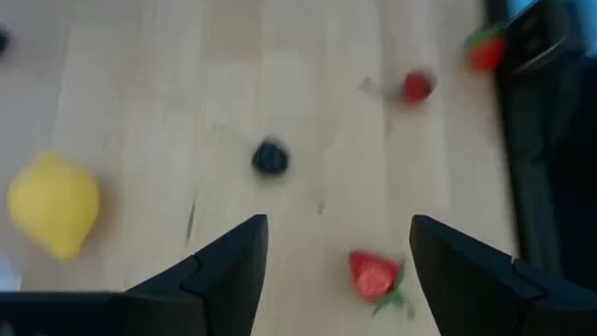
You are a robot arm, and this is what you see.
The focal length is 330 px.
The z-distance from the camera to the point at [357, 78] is 25.3 cm.
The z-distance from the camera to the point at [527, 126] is 25.1 cm.
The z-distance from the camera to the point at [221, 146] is 23.0 cm.
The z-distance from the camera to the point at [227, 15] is 25.3 cm.
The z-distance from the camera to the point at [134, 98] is 23.1 cm.
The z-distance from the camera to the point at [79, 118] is 22.3 cm.
